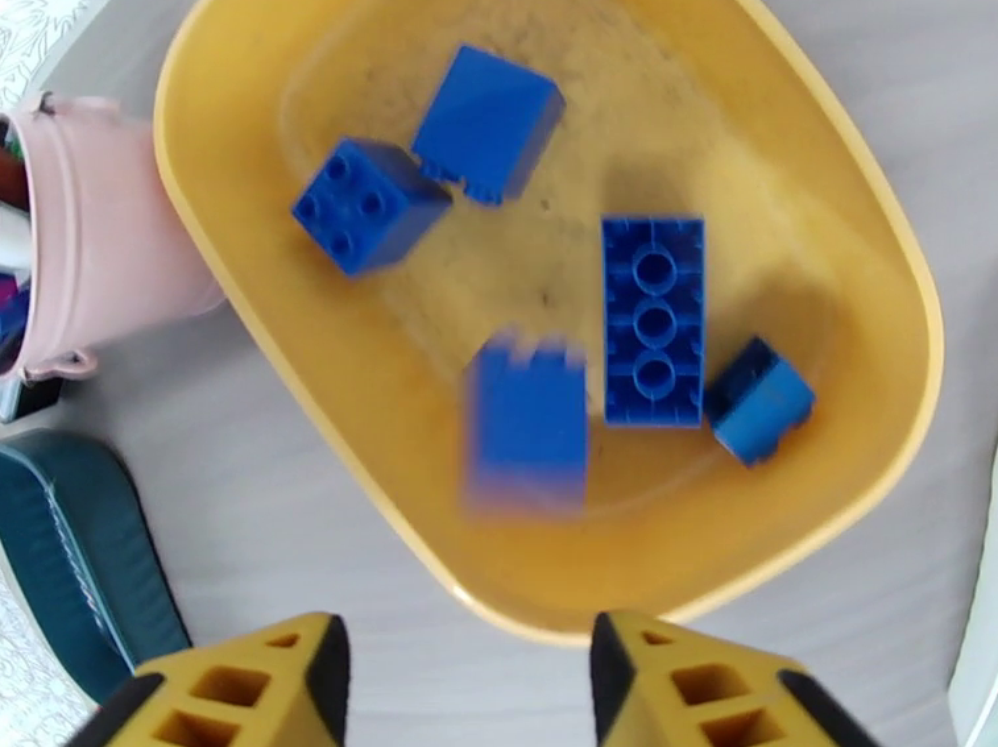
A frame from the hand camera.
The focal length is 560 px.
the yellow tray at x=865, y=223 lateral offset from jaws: right: 0.10 m
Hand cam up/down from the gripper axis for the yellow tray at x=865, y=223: up
